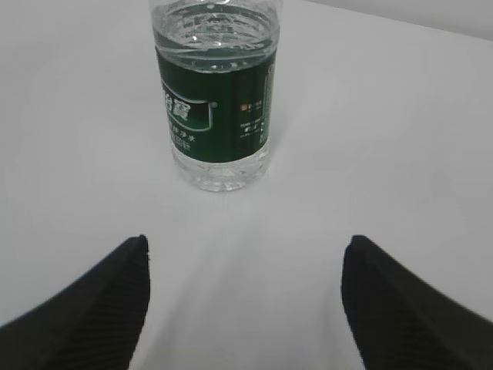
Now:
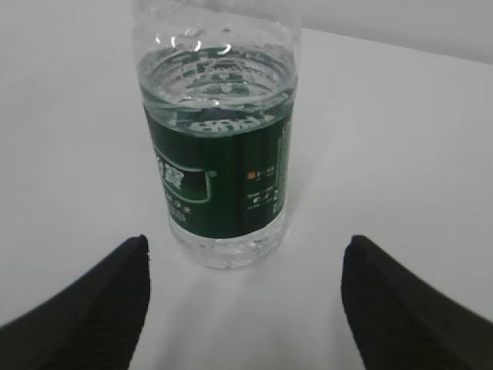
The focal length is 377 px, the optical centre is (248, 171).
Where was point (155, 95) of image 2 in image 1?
[167, 38]
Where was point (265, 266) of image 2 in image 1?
[252, 189]
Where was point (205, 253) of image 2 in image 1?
[204, 176]
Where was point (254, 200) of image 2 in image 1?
[245, 130]
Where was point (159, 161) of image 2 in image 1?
[169, 97]
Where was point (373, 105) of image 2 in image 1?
[342, 62]
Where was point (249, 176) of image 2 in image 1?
[242, 108]
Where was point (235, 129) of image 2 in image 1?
[232, 67]
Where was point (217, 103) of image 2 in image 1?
[218, 45]
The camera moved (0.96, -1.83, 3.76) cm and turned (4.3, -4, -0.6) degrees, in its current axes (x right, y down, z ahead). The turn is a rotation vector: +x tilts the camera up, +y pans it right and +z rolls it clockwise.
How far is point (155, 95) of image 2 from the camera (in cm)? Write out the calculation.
Match in image 1: (167, 38)
Lens distortion: small
With the camera's turn undone = (167, 38) rotated by (-4.3, 4, 0.6) degrees = (197, 70)
Parallax in x = 197 − 155 = 42 px
Pixels from centre = 197 − 248 = -51 px
Depth = (focal length × move right − pixels from centre × move ahead) ÷ parallax = (377 × 0.96 − (-51) × 3.76) ÷ 42 = (361.92 − (-191.76)) ÷ 42 = 553.68 ÷ 42 = 13.2 cm
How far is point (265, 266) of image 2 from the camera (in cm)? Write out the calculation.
Match in image 1: (252, 189)
Lens distortion: small
With the camera's turn undone = (252, 189) rotated by (-4.3, 4, 0.6) degrees = (278, 218)
Parallax in y = 218 − 266 = -48 px
Pixels from centre = 218 − 171 = 47 px
Depth = (focal length × move down − pixels from centre × move ahead) ÷ parallax = (377 × (-1.83) − 47 × 3.76) ÷ (-48) = (-689.91 − 176.72) ÷ (-48) = -866.63 ÷ (-48) = 18.1 cm
